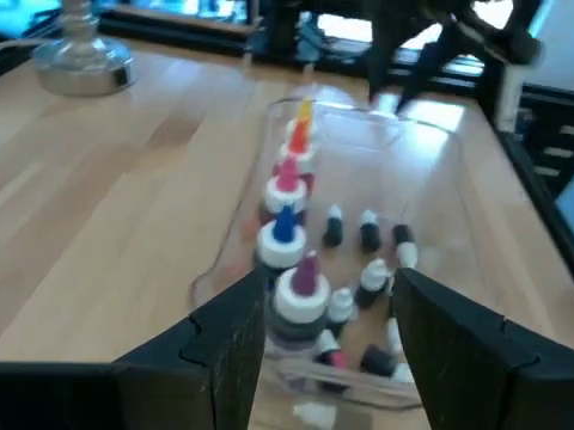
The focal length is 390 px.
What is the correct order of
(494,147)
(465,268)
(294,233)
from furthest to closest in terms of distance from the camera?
(494,147) > (465,268) > (294,233)

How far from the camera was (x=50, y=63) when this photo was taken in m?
0.51

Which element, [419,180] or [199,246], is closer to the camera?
[199,246]

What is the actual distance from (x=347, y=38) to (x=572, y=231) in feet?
1.70

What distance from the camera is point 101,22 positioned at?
0.69 metres

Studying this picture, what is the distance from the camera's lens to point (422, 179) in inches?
18.87

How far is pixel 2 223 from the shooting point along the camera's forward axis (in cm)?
33.9

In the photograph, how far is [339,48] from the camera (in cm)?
71.0

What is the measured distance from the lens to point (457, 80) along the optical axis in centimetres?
69.2

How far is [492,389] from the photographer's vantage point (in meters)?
0.06

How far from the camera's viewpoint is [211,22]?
2.434 ft

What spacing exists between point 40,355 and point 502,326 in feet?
0.95

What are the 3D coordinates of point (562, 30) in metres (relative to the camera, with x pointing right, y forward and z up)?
(0.459, 0.642, 0.308)

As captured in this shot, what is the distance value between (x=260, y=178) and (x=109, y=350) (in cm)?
23.7

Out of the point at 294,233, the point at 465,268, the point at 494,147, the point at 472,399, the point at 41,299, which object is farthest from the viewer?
the point at 494,147

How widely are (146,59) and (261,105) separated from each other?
23.2cm

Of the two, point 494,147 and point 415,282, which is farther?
point 494,147

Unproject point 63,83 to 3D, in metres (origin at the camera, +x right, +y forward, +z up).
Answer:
(-0.295, 0.510, 0.175)

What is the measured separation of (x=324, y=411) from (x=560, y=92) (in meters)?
0.73

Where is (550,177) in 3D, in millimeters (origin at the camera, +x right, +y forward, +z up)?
(515, 751, 74)

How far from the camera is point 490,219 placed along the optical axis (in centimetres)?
43.9

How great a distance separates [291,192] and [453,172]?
0.32 m
